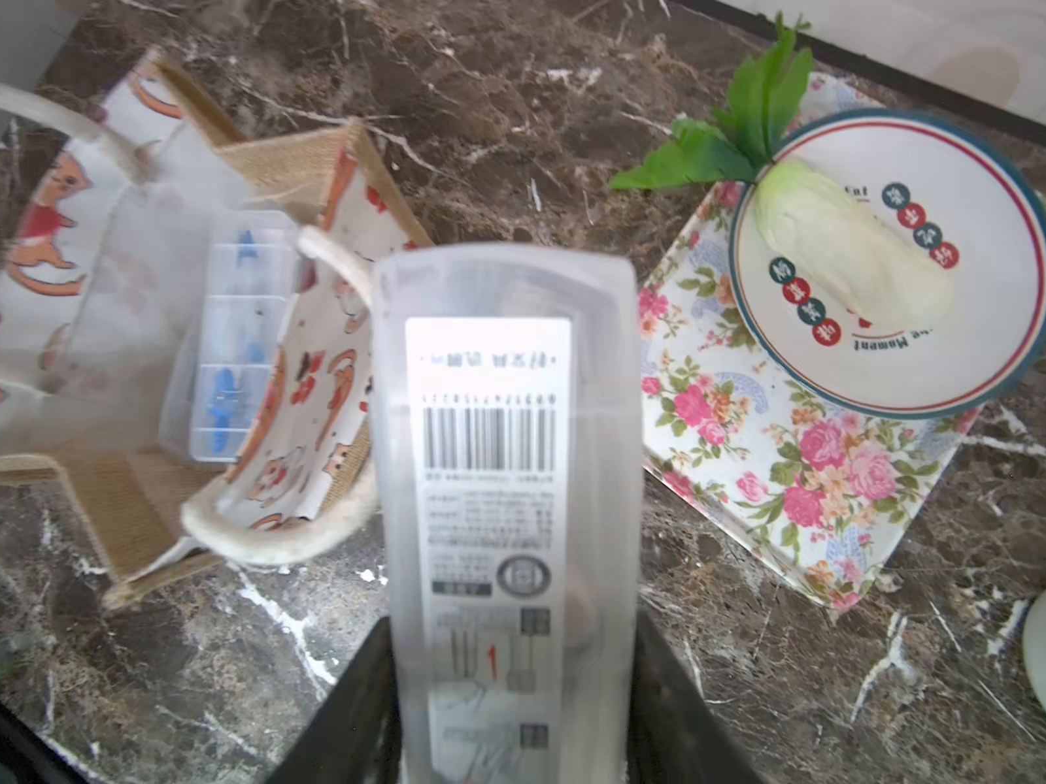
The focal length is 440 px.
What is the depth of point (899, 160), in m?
0.296
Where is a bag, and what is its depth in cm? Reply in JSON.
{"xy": [94, 300], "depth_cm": 23.7}
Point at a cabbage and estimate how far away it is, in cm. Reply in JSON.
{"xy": [875, 273], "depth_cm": 26.6}
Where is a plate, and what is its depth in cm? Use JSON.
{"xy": [944, 191], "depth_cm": 29.1}
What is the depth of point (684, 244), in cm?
32.3
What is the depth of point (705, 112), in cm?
34.4
